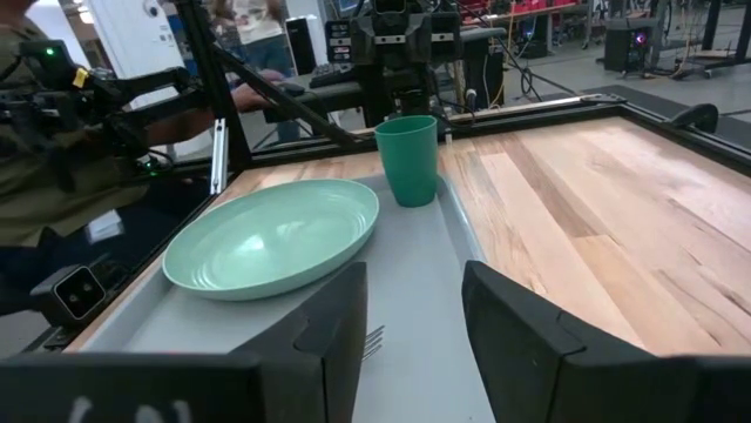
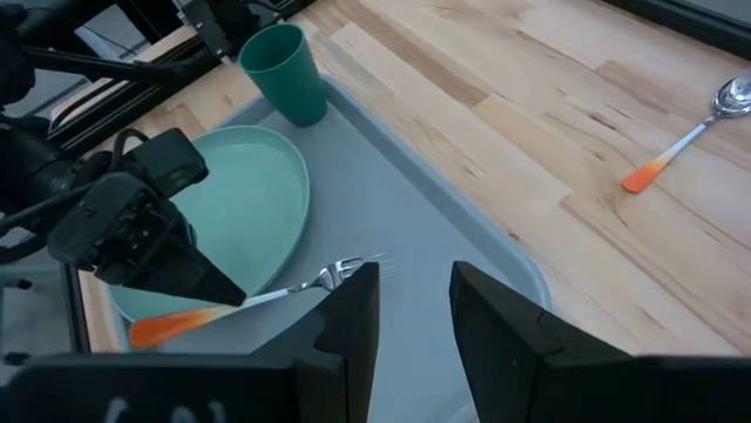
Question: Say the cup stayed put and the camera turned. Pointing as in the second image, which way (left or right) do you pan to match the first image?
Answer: left

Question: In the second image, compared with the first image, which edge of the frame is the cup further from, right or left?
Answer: right

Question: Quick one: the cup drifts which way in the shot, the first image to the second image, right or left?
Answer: left

